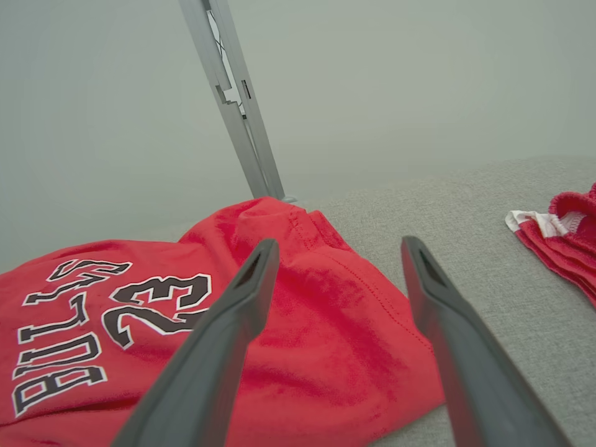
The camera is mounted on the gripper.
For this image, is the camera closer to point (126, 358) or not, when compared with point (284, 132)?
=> Yes.
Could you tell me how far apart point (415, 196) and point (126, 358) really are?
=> The straight-line distance between point (415, 196) and point (126, 358) is 31.3 centimeters.
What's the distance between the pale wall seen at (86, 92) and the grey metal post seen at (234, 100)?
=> Going straight from the pale wall seen at (86, 92) to the grey metal post seen at (234, 100) covers 29.3 centimeters.
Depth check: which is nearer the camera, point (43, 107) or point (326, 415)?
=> Between point (43, 107) and point (326, 415), the one more in the foreground is point (326, 415).
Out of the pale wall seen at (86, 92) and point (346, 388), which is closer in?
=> Looking at the pale wall seen at (86, 92) and point (346, 388), the camera sits closer to point (346, 388).
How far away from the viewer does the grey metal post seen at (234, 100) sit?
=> Judging by eye, the grey metal post seen at (234, 100) is 62.2 centimeters from the camera.
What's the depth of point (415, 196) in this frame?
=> The range from the camera to point (415, 196) is 35.0 centimeters.
